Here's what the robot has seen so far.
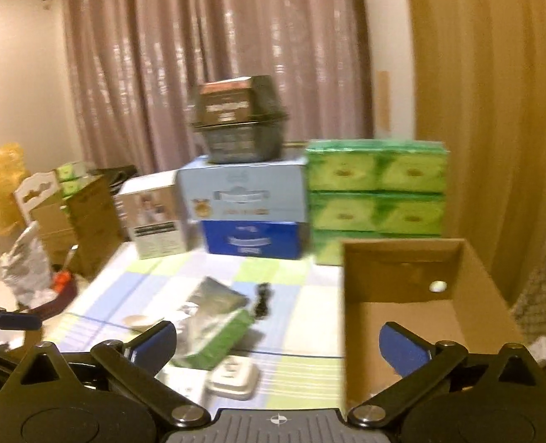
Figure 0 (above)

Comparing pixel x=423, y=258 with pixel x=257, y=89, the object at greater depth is pixel x=257, y=89.
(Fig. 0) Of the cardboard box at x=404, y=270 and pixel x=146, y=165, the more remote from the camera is pixel x=146, y=165.
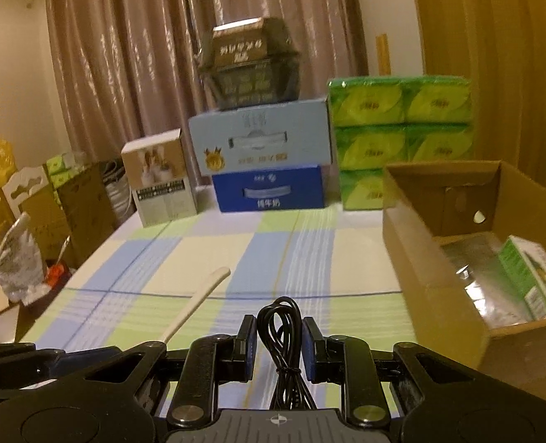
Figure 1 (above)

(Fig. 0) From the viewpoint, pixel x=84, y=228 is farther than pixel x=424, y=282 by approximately 75 centimetres.
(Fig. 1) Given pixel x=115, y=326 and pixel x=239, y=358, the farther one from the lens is pixel x=115, y=326.
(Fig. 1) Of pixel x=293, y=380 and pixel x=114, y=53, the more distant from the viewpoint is pixel x=114, y=53.
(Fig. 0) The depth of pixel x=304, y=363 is 43 centimetres.
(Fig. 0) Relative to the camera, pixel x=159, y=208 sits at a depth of 70 centimetres.
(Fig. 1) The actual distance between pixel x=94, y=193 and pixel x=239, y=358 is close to 150 centimetres.
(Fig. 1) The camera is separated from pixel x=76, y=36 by 140 centimetres.
